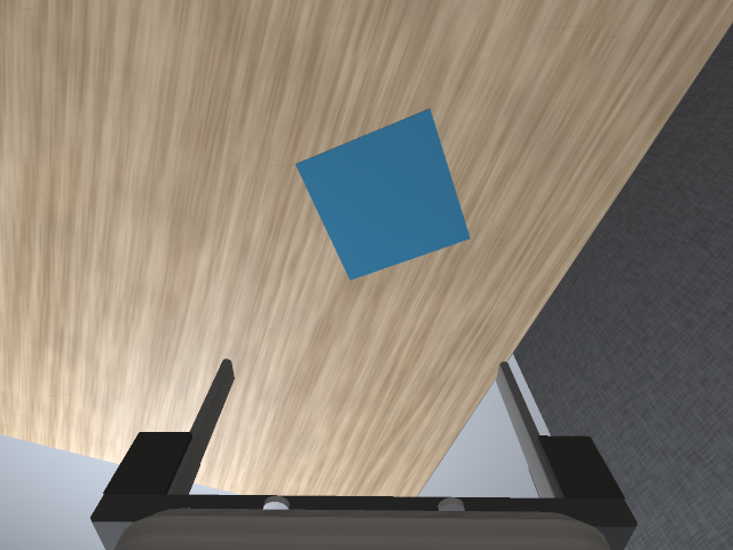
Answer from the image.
> Work out which of the spot at 288,363 and the spot at 703,20 is closer to the camera.
The spot at 703,20.
> Quick one: depth of the tile at pixel 386,196? Roughly is fine.
Roughly 33 cm.
> which is nearer, the spot at 310,16 or the spot at 337,195
The spot at 310,16.
